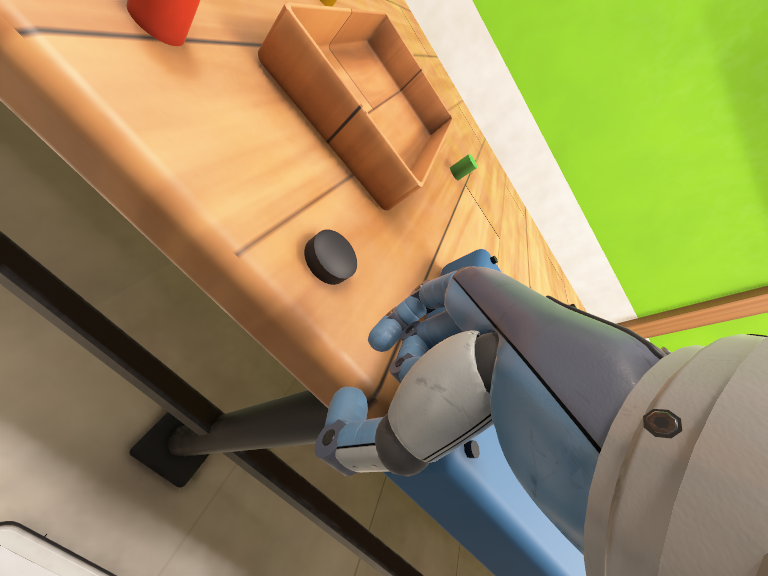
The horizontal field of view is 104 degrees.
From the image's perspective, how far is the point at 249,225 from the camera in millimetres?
171

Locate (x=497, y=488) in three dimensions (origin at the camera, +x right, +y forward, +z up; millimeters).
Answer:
(59, 156, -105)

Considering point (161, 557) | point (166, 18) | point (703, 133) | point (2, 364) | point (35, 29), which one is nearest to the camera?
point (35, 29)

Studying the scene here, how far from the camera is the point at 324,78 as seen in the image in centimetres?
22.5

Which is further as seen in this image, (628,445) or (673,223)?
(673,223)

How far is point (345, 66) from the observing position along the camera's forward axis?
0.336 metres

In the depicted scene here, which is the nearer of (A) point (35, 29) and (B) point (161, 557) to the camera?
(A) point (35, 29)

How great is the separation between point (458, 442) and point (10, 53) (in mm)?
231

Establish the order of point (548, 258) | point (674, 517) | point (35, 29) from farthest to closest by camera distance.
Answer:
point (548, 258), point (35, 29), point (674, 517)

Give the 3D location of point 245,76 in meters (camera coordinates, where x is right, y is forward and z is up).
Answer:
(-0.099, 0.215, 0.152)

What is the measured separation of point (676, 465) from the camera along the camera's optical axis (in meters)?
0.037

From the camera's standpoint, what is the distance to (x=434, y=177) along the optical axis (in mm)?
425

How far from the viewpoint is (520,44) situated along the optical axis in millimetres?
1410

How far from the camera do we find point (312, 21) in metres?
0.250

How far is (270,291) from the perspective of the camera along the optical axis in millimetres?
167

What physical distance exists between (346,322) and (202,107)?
15.5cm

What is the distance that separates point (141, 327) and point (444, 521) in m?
0.839

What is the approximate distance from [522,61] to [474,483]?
1863 millimetres

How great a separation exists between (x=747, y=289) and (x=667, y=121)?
3.569 ft

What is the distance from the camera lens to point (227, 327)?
0.879 metres

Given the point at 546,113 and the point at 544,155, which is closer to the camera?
the point at 546,113

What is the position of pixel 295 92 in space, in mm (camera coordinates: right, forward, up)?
(-70, 237, 155)

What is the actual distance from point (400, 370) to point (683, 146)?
2043 mm
